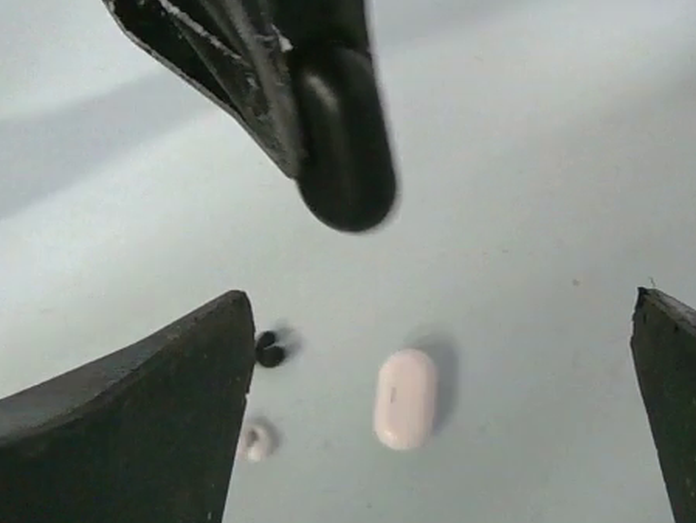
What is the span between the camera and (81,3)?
64.7 cm

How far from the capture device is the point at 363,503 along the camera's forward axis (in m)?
0.454

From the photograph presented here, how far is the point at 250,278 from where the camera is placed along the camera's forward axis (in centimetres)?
52.4

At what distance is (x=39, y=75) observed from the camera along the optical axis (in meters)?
0.623

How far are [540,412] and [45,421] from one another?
0.418 meters

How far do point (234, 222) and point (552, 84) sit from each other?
0.287m

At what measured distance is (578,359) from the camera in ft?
1.517

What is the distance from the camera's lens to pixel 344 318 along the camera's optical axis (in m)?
0.501

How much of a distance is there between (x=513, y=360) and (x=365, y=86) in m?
0.318

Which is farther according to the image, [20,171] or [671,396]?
[20,171]

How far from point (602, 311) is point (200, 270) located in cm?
30.4

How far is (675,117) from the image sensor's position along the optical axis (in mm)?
517

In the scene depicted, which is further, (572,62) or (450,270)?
(572,62)

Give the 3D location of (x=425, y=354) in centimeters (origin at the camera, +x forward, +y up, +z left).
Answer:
(47.2, -6.5, -5.6)

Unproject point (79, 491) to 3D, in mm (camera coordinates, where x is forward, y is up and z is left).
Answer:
(84, -27, 31)

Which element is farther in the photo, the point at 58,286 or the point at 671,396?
the point at 58,286

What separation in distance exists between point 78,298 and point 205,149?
0.151m

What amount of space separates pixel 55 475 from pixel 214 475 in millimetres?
52

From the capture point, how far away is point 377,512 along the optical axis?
450 millimetres

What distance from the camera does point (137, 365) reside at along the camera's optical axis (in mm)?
104

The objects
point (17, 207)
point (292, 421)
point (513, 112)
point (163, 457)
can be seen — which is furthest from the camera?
point (17, 207)

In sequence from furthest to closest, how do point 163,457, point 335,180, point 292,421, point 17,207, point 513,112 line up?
point 17,207, point 513,112, point 292,421, point 335,180, point 163,457

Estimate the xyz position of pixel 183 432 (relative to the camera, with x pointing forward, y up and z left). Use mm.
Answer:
(113, -27, 26)
